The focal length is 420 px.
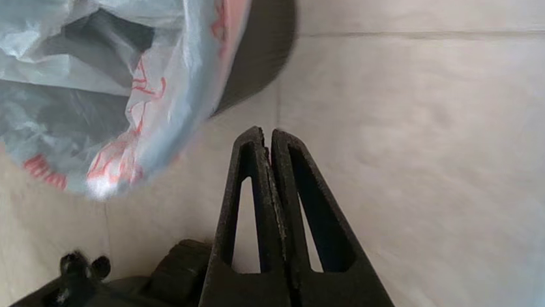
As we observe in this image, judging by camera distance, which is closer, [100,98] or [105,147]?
[105,147]

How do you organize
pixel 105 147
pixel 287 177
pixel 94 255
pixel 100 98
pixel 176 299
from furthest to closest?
pixel 94 255
pixel 176 299
pixel 100 98
pixel 105 147
pixel 287 177

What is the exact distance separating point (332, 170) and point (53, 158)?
1.048ft

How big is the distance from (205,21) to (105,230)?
55.3 cm

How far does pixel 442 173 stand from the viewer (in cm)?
48.1

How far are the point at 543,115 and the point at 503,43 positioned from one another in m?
0.081

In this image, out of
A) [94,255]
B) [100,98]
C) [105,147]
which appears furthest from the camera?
[94,255]

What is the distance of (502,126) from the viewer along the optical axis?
1.465ft

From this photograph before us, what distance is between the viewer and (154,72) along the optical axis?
380 millimetres

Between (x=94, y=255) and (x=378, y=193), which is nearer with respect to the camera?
(x=378, y=193)

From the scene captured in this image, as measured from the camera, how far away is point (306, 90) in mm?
510

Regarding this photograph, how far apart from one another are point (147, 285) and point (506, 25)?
0.486 metres

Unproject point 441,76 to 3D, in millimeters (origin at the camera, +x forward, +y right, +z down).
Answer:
(453, 174, -79)

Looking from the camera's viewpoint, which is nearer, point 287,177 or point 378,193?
point 287,177

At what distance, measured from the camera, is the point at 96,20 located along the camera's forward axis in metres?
0.409

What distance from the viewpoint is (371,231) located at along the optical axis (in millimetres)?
530

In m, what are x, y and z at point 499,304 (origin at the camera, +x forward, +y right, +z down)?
(0.498, 0.257, 0.172)

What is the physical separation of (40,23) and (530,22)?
443 millimetres

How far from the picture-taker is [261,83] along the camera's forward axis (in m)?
0.502

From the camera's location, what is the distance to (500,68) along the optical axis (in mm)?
432

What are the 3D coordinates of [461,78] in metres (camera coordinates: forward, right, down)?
(0.447, 0.192, -0.076)

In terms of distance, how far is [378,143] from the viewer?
19.56 inches

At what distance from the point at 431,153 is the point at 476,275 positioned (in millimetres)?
153
